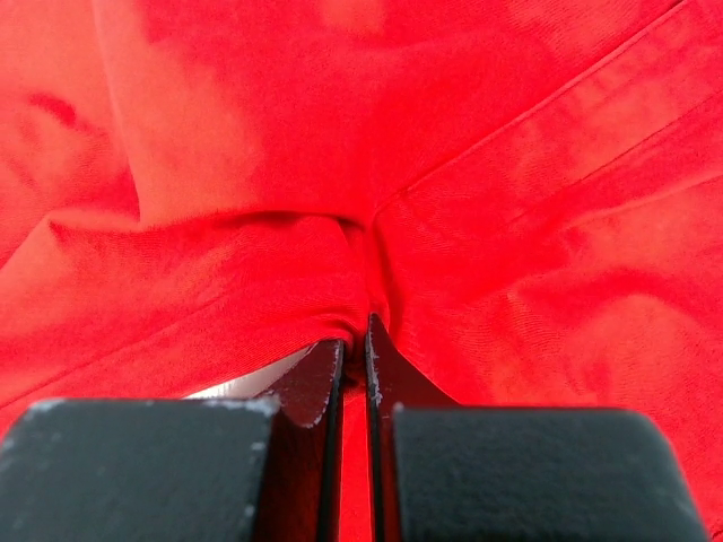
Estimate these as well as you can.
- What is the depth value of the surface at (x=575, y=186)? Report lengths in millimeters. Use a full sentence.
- Along the camera's viewing axis, the surface at (x=575, y=186) is 165 mm out.
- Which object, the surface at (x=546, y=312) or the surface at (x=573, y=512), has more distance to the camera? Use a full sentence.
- Of the surface at (x=546, y=312) and the surface at (x=573, y=512), the more distant from the viewpoint is the surface at (x=546, y=312).
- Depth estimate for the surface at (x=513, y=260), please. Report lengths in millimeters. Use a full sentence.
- The camera is separated from the surface at (x=513, y=260) by 164 mm.
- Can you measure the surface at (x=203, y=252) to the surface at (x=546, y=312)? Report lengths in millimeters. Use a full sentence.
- The surface at (x=546, y=312) lies at a distance from the surface at (x=203, y=252) of about 129 mm.
